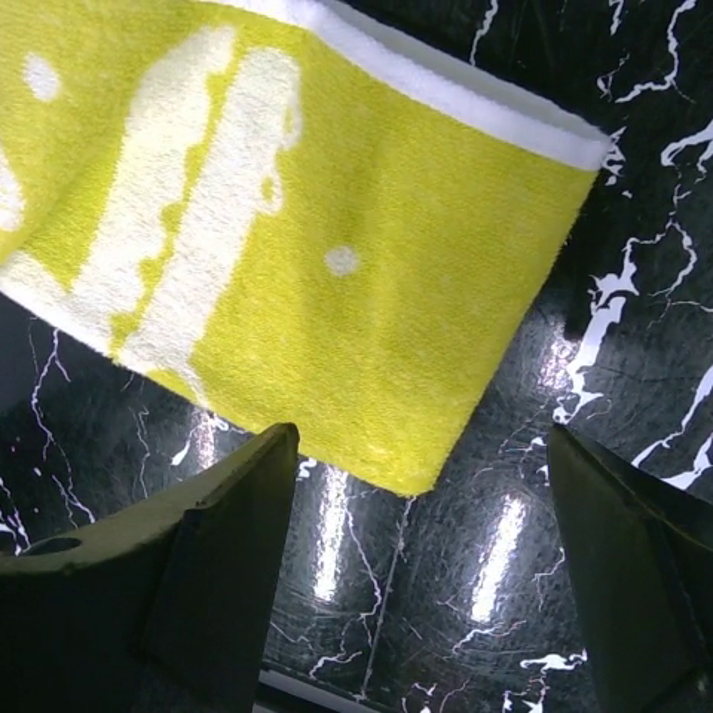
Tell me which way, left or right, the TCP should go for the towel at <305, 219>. left
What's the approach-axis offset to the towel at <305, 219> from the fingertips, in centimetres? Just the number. 4.9
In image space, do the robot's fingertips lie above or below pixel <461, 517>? above
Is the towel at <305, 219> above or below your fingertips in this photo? above
